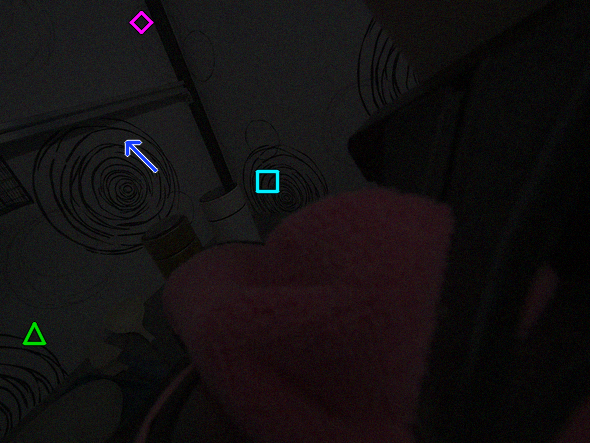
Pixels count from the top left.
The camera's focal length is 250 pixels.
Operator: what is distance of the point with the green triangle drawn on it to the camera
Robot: approximately 46.6 centimetres
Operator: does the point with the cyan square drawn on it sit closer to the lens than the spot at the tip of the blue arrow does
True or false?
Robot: false
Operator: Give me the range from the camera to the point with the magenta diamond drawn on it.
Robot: approximately 66.2 centimetres
